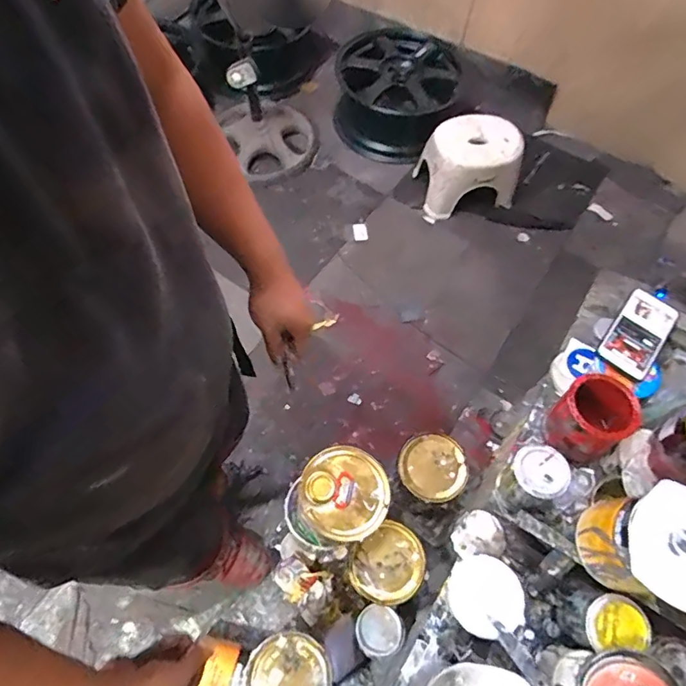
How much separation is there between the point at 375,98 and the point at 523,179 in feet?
2.241

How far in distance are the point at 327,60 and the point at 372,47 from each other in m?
0.241

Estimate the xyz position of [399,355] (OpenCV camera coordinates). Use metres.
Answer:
(0.174, 0.039, 1.541)

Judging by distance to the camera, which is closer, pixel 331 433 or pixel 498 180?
pixel 331 433

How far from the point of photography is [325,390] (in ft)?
4.831

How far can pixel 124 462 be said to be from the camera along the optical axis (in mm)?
333

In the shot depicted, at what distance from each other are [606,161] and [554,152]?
8.04 inches

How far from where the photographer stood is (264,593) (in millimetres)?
1236

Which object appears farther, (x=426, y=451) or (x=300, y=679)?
(x=426, y=451)

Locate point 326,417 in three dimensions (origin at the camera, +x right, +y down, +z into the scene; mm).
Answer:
(-47, 214, 1419)

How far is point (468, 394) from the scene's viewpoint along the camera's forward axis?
4.853ft

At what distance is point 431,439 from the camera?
117.8 centimetres

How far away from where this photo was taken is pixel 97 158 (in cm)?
24.0

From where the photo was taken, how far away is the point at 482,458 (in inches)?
55.22

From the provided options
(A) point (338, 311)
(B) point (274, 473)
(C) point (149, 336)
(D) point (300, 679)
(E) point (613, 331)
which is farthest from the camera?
(A) point (338, 311)

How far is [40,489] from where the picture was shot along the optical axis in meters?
0.282

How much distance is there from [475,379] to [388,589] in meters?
0.682

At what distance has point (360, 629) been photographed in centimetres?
109.4

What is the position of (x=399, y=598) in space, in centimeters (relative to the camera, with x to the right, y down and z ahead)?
(11.7, 53.5, 103.8)

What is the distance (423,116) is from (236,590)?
5.275ft

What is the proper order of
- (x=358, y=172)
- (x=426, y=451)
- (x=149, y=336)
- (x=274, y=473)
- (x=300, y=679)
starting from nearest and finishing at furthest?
(x=149, y=336)
(x=300, y=679)
(x=426, y=451)
(x=274, y=473)
(x=358, y=172)

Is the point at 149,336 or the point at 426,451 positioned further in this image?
the point at 426,451

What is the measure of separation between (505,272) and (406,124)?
650 millimetres
